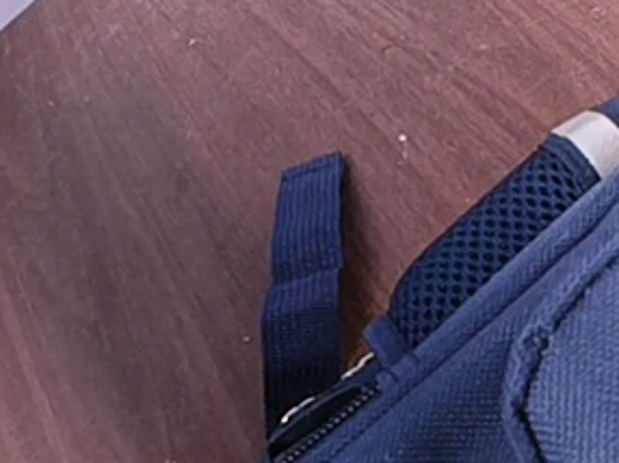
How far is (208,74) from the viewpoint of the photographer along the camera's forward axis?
12.78 inches

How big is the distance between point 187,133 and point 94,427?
0.130m

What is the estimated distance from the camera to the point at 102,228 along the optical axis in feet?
1.000

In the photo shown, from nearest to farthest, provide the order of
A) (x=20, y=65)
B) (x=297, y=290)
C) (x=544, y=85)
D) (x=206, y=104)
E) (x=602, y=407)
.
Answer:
(x=602, y=407), (x=297, y=290), (x=544, y=85), (x=206, y=104), (x=20, y=65)

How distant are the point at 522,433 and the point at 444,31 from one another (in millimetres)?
220

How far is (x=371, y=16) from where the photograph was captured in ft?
0.989

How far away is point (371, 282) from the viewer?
24.0 centimetres

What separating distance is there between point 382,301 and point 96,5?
0.875 feet

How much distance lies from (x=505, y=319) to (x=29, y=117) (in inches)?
12.96

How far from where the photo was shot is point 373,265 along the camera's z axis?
0.796ft

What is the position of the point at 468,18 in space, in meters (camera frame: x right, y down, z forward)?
(0.063, -0.085, 0.280)

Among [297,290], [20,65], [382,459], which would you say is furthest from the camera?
[20,65]

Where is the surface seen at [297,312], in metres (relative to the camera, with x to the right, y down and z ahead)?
(-0.004, 0.024, 0.220)

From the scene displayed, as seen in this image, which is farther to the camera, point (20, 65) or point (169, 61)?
point (20, 65)

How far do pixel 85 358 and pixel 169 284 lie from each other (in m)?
0.045

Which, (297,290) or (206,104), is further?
(206,104)

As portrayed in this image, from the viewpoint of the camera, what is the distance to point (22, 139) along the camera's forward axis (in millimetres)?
365

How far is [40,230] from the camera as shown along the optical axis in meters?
0.323

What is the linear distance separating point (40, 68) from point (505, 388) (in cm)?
36.5

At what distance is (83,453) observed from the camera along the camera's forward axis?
25.3cm

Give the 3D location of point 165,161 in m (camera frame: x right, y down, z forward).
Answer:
(-0.061, -0.030, 0.309)

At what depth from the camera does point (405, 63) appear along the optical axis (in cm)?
28.1
